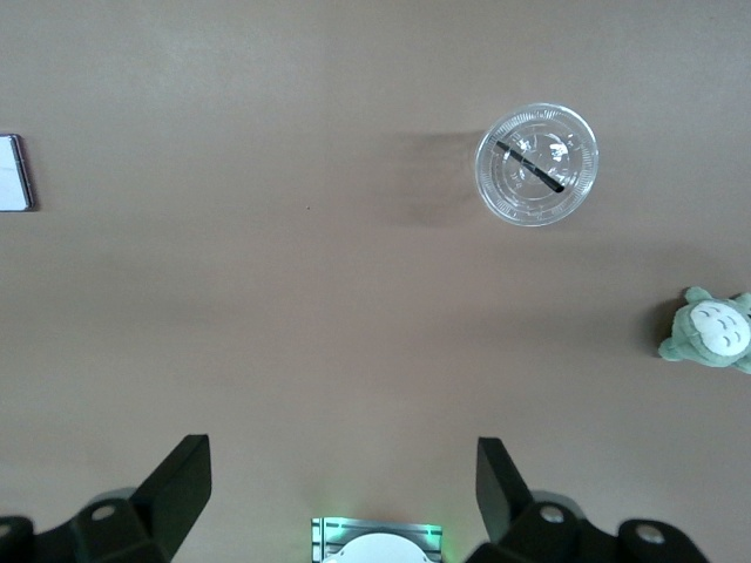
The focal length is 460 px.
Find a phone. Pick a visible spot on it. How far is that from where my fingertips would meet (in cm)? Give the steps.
Where the fingertips would meet: pixel (348, 448), depth ≈ 16.4 cm
Phone: pixel (12, 173), depth ≈ 51.8 cm
Forward = object depth - fingertip depth = 51.8 - 16.4 = 35.4 cm
Right of the fingertips ≈ -41.1 cm
Down from the fingertips ≈ -18.7 cm
Total distance = sqrt(forward^2 + right^2 + down^2) = sqrt(35.4^2 + (-41.1)^2 + (-18.7)^2) = 57.4 cm
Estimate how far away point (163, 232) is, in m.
0.549
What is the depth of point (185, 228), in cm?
54.6
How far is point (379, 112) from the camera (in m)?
0.492
